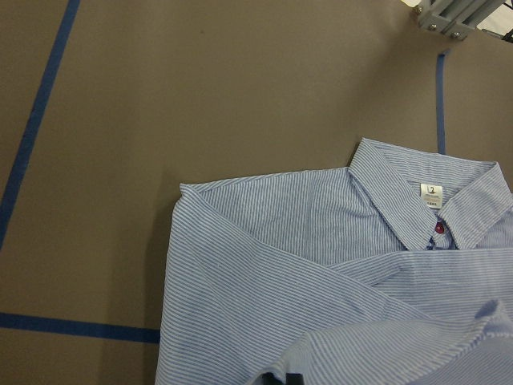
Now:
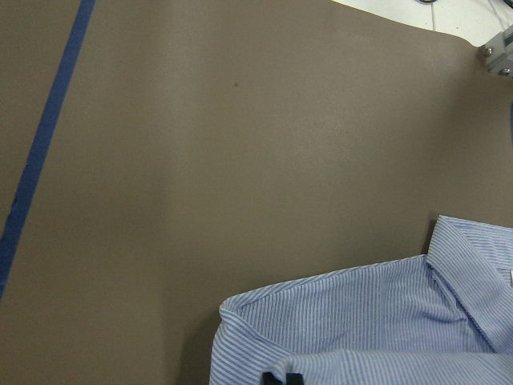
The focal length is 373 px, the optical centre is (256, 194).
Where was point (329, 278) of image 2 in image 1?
[268, 178]
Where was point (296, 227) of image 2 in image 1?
[245, 140]
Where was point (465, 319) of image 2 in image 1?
[376, 215]
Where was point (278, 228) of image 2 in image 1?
[230, 140]
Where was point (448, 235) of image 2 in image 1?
[368, 153]
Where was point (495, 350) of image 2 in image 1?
[400, 240]
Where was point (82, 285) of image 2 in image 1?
[82, 170]
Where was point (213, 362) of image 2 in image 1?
[174, 217]
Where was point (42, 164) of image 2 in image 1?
[51, 85]
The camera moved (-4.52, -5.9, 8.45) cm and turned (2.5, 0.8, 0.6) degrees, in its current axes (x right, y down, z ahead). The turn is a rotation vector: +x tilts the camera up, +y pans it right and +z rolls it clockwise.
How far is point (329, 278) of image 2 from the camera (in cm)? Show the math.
In image 1: (268, 178)
Lens distortion: small
Without the rotation = (268, 178) rotated by (-2.5, -0.8, -0.6) degrees = (263, 194)
Parallax in y = 194 - 278 = -84 px
Pixels from centre = 194 - 194 = 0 px
Depth = (focal length × move down - pixels from centre × move ahead) / parallax = (373 × (-5.9) - 0 × 8.45) / (-84) = (-2200.7 - 0) / (-84) = -2200.7 / (-84) = 26.2 cm
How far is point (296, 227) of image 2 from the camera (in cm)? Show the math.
In image 1: (245, 140)
Lens distortion: small
Without the rotation = (245, 140) rotated by (-2.5, -0.8, -0.6) degrees = (239, 157)
Parallax in y = 157 - 227 = -70 px
Pixels from centre = 157 - 194 = -37 px
Depth = (focal length × move down - pixels from centre × move ahead) / parallax = (373 × (-5.9) - (-37) × 8.45) / (-70) = (-2200.7 - (-312.65)) / (-70) = -1888.05 / (-70) = 27.0 cm
